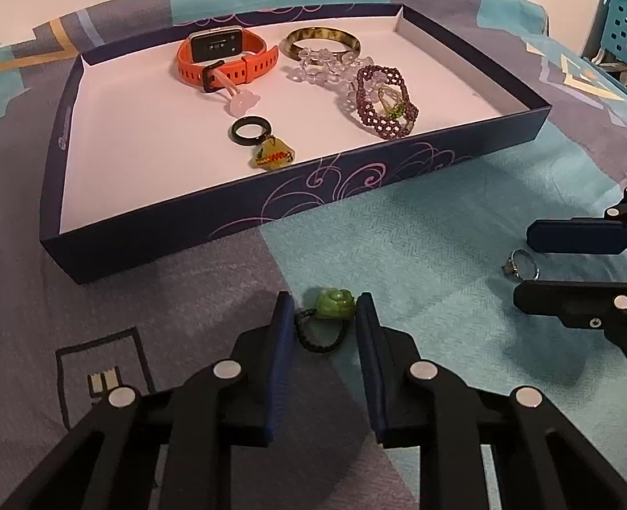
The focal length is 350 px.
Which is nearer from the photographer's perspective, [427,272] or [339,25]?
[427,272]

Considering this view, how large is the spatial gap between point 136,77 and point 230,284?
18.8cm

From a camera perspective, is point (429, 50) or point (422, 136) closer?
point (422, 136)

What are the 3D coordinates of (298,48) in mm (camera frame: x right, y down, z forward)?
(-12, -152, 226)

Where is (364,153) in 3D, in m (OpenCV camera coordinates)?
(0.021, -0.042, 0.140)

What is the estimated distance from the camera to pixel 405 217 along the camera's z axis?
16.1 centimetres

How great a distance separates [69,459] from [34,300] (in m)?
0.104

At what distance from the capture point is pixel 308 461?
10.2 cm

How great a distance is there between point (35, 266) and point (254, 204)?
11.2 cm

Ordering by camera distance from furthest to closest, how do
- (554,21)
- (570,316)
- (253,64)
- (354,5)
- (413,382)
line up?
1. (554,21)
2. (354,5)
3. (253,64)
4. (570,316)
5. (413,382)

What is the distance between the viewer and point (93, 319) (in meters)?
0.120

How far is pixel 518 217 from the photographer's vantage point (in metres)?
0.167

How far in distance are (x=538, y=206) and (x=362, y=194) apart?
0.355 feet

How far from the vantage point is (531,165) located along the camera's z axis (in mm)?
192

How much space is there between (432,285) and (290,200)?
7.0 cm

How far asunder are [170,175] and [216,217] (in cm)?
5.0

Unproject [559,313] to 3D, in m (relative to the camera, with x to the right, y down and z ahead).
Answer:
(0.100, 0.027, 0.117)

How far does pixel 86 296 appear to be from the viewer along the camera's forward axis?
0.125m

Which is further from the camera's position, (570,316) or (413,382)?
(570,316)

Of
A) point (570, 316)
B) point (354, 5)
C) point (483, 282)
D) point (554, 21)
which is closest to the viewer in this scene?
point (570, 316)

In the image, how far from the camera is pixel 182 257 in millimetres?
140

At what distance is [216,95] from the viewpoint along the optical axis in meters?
0.202

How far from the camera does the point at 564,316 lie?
4.42 inches
